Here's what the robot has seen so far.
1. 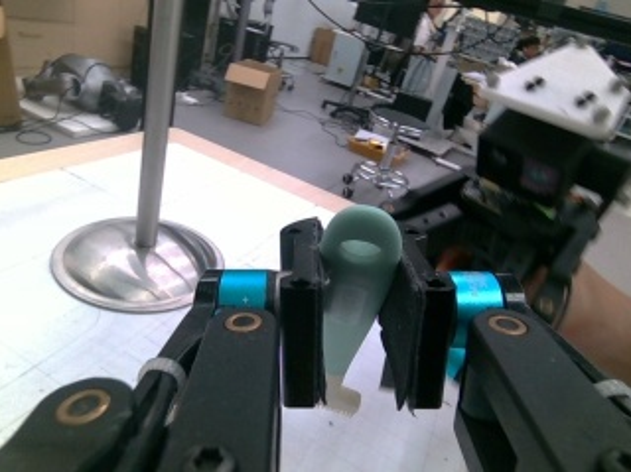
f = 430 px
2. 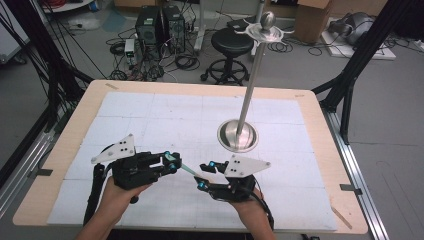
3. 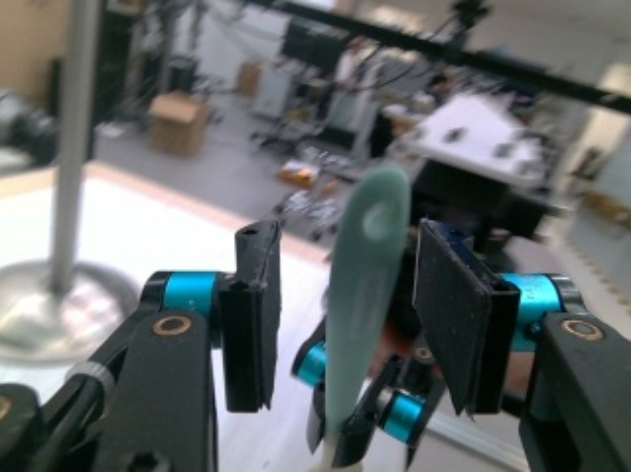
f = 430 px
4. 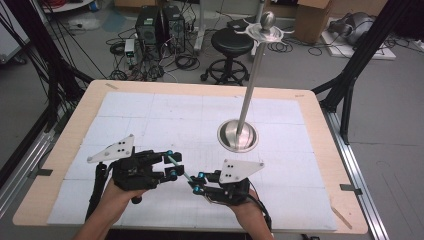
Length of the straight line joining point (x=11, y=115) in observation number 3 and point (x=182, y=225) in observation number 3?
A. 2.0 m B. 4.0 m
A.
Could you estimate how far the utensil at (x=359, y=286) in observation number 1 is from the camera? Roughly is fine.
0.1 m.
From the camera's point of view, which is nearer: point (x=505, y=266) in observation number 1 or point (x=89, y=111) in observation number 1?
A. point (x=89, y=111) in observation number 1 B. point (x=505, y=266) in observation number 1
B.
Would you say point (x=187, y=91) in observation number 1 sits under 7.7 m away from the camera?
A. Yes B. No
A.
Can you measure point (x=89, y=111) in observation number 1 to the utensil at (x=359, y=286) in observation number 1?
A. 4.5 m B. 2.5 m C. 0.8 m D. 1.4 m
B.
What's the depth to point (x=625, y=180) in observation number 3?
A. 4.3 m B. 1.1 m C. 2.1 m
A.
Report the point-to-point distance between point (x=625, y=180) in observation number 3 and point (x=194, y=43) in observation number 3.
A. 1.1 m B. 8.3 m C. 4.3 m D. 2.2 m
C.
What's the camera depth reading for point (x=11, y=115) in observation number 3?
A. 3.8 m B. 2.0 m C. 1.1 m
B.
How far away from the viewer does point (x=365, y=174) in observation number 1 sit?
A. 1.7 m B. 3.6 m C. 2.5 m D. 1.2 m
C.
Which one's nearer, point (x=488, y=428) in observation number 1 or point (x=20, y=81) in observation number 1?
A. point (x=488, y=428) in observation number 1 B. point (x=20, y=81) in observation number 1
A.
